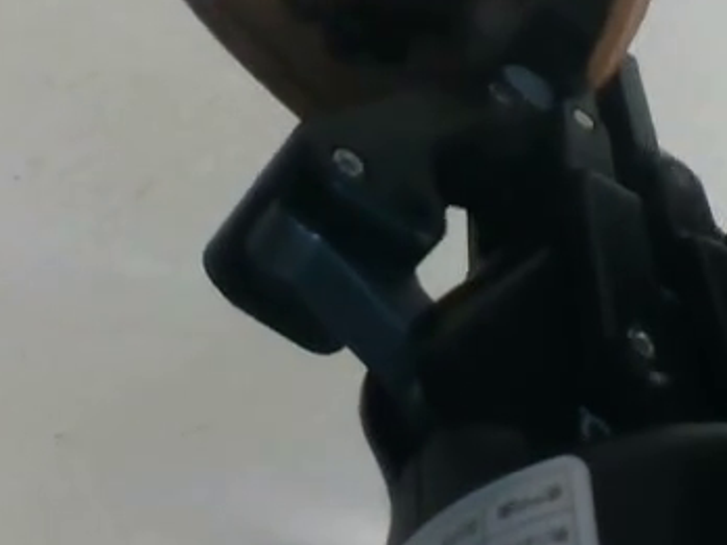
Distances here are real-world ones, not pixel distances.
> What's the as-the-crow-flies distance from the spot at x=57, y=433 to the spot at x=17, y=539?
9cm.
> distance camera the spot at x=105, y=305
54cm.
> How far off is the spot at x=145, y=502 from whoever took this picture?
68cm.
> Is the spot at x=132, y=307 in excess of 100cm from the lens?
No.
